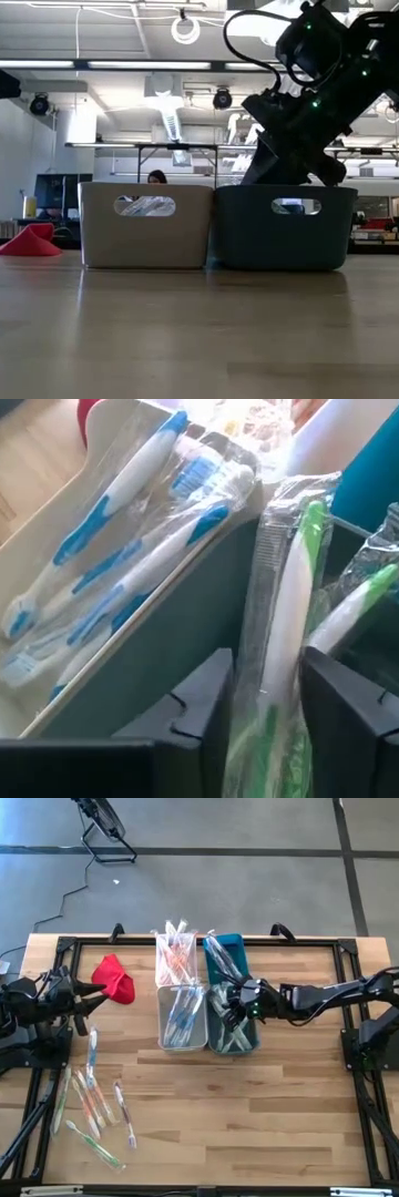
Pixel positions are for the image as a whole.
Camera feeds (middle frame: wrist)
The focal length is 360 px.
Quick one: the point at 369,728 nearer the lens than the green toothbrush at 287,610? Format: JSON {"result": true}
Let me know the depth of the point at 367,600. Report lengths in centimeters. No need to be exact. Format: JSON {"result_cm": 12}
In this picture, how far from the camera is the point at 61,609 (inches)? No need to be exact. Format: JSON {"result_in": 9}
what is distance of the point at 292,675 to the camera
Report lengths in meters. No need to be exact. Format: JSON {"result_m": 0.12}
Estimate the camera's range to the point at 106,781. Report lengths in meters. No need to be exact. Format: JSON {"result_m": 0.04}
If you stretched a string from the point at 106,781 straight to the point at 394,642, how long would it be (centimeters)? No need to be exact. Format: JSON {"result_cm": 16}
